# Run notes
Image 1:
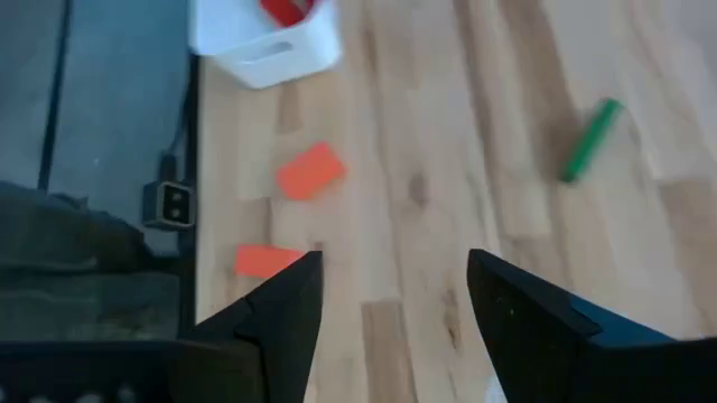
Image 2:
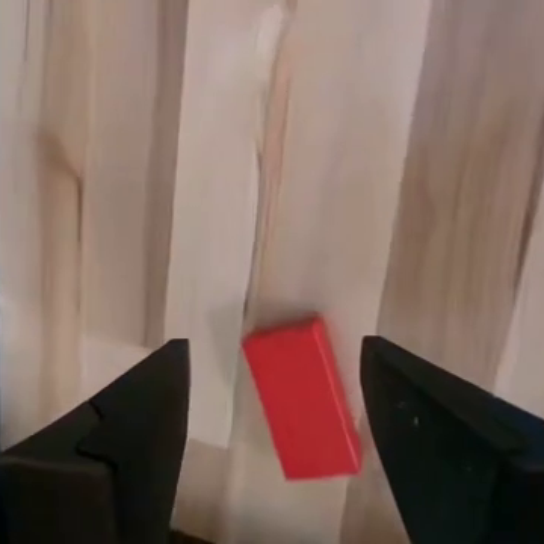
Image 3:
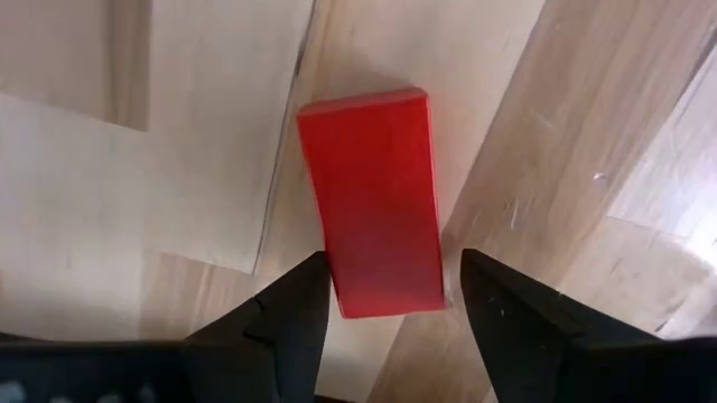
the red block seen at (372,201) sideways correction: 0.9 centimeters to the left
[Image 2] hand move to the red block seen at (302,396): 1.6 centimeters to the right, 5.8 centimeters down, 7.0 centimeters forward
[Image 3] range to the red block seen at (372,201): 9.4 centimeters
